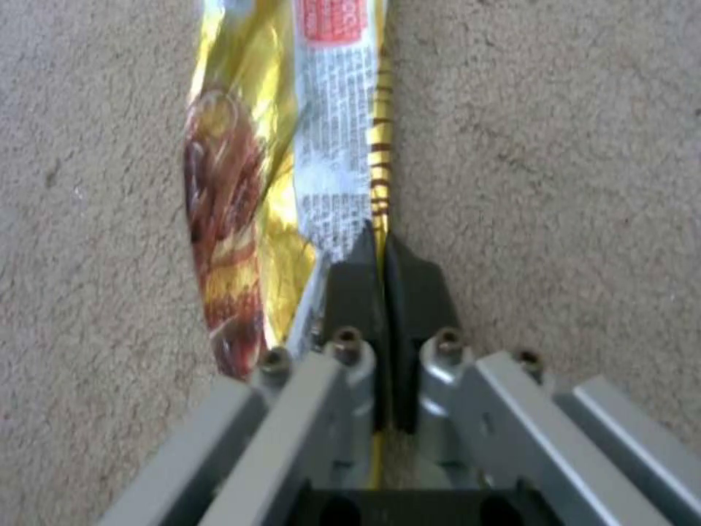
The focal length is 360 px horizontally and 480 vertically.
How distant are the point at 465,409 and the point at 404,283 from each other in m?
0.035

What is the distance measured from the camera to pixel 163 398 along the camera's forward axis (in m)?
0.127

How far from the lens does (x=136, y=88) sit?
6.28 inches

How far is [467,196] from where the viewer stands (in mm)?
131

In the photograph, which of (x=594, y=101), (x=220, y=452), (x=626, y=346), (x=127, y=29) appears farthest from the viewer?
(x=127, y=29)

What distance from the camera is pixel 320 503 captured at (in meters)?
0.060

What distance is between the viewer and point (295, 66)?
141 mm

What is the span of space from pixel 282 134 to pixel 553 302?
10.6cm

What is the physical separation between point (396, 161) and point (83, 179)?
5.21 inches

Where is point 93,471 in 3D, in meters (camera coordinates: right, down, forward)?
(-0.090, 0.054, 0.124)

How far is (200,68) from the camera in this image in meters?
0.144

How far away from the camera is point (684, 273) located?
0.116 metres

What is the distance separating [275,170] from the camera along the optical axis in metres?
0.136

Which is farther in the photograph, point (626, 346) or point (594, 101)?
point (594, 101)

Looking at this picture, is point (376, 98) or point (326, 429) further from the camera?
point (376, 98)

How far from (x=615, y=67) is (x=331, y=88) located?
0.108 meters

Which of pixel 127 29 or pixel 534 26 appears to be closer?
pixel 534 26

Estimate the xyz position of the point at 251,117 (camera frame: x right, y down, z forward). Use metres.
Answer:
(-0.040, -0.043, 0.140)

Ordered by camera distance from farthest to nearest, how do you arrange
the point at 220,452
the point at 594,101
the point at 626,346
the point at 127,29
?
the point at 127,29
the point at 594,101
the point at 626,346
the point at 220,452

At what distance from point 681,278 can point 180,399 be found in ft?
0.560

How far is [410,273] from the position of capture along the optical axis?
113 millimetres

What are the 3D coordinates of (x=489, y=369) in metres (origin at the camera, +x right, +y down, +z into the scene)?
(0.030, 0.017, 0.078)
